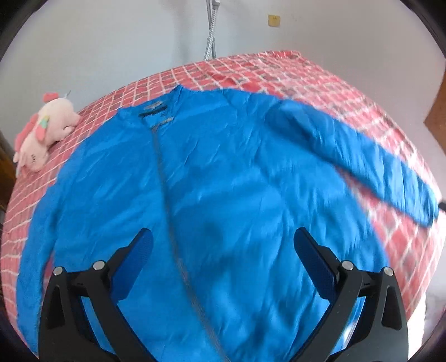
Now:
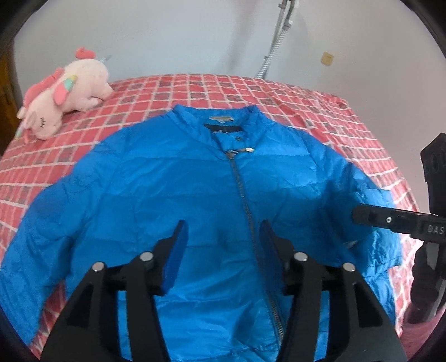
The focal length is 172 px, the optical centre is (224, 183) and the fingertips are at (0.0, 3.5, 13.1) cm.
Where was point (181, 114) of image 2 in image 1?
[119, 114]
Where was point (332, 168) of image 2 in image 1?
[256, 107]
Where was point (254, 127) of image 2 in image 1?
[176, 101]
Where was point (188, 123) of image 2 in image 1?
[123, 118]
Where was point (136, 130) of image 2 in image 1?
[92, 137]
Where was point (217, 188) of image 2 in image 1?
[140, 154]
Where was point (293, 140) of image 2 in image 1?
[212, 98]
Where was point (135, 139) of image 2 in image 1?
[91, 143]
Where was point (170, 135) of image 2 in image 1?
[112, 131]
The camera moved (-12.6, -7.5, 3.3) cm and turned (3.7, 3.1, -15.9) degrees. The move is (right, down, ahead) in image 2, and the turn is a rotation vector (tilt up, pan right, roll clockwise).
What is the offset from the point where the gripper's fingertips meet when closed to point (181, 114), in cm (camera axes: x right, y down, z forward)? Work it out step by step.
Match in image 1: (119, 114)
Lens distortion: too large to triangulate
Depth by eye ~ 28.0 cm
Right of the camera ~ -7.7 cm
Down from the camera ~ -12.2 cm
Offset = (right, down, depth) - fingertips = (-7.7, -12.2, 28.0) - (0.0, 3.5, 13.1) = (-7.7, -15.7, 14.9) cm
Is that point where the fingertips would close? no
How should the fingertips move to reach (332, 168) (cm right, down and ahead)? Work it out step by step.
Match in image 1: (256, 107)
Lens distortion: too large to triangulate
Depth by eye ~ 27.8 cm
Right of the camera ~ 20.5 cm
Down from the camera ~ -2.8 cm
Offset = (right, down, depth) - fingertips = (20.5, -2.8, 27.8) - (0.0, 3.5, 13.1) = (20.5, -6.3, 14.7) cm
Is that point where the fingertips would close? no
